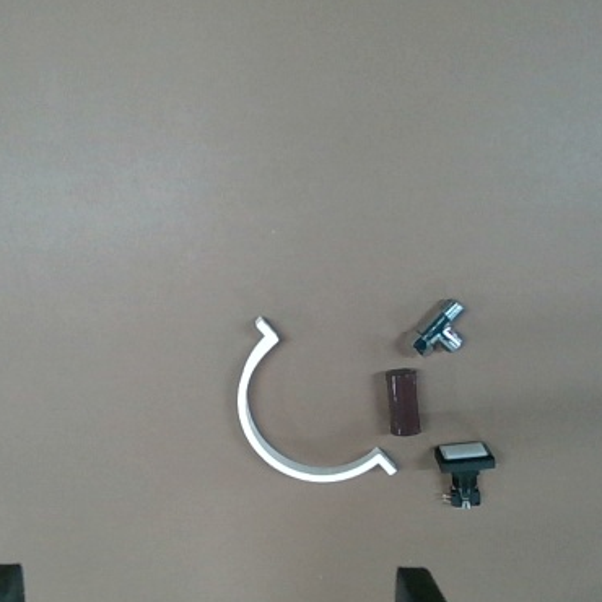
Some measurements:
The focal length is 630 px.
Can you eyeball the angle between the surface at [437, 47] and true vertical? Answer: 90°
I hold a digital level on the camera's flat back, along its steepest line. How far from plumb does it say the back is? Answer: 85°
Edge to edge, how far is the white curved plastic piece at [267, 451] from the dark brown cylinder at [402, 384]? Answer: 2.2 centimeters
